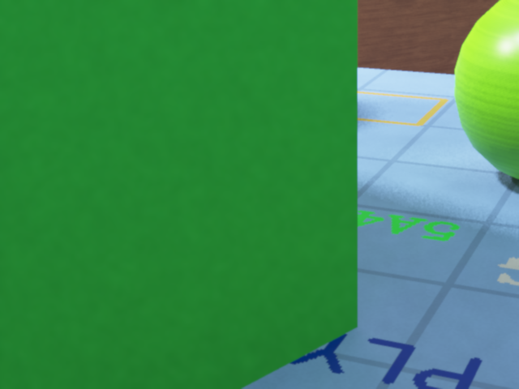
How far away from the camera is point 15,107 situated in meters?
0.175

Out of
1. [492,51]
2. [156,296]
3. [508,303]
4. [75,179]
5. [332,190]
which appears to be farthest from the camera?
[492,51]

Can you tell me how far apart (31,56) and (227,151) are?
0.053 metres

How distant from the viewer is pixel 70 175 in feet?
0.612

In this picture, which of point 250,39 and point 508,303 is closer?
point 250,39

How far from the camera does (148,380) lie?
0.213m

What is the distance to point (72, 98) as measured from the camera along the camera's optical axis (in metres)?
0.183

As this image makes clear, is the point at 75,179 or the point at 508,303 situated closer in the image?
the point at 75,179

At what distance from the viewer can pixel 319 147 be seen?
0.766 feet

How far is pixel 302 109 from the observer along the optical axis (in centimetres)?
22.6

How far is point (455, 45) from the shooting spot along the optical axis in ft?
11.722

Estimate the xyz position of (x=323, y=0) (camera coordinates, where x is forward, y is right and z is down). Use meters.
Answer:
(0.222, 0.015, -0.044)

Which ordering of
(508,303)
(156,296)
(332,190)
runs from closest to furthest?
(156,296) → (332,190) → (508,303)

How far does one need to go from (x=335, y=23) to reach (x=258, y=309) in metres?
0.069

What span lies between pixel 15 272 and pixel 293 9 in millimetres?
84

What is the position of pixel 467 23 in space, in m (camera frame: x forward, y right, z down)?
(3.562, 0.753, -0.621)

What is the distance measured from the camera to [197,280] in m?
0.216

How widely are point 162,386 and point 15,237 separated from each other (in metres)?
0.055

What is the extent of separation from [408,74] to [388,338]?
276mm

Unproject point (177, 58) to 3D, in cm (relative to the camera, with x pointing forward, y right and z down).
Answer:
(19.7, -1.7, -2.7)

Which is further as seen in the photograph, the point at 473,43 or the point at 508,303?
the point at 473,43

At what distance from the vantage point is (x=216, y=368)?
0.745 ft

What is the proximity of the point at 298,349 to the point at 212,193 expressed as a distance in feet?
0.180
